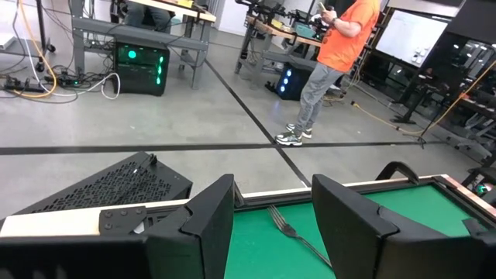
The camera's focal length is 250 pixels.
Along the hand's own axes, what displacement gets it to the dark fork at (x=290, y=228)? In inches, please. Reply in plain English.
That's 2.5 inches right, 9.8 inches down and 11.1 inches forward.

